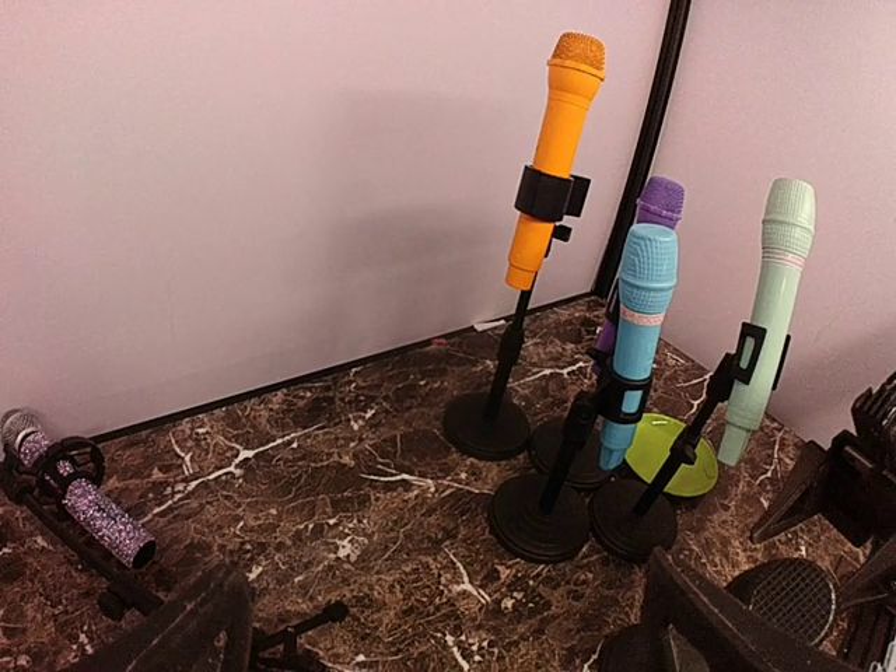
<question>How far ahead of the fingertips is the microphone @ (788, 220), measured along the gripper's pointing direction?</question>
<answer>9 inches</answer>
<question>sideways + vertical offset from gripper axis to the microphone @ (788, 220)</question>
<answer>right by 10 inches / up by 2 inches</answer>
